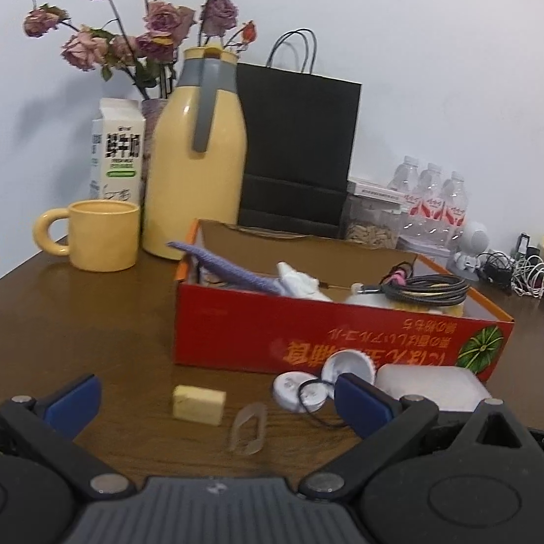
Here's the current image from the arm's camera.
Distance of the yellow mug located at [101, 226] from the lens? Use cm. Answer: 42.8 cm
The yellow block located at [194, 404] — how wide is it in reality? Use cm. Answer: 3.2 cm
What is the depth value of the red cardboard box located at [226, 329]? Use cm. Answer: 27.1 cm
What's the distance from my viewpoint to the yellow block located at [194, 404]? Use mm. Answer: 222 mm
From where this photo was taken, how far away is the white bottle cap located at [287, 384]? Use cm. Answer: 26.4 cm
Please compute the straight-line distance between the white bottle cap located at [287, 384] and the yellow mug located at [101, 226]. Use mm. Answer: 292 mm
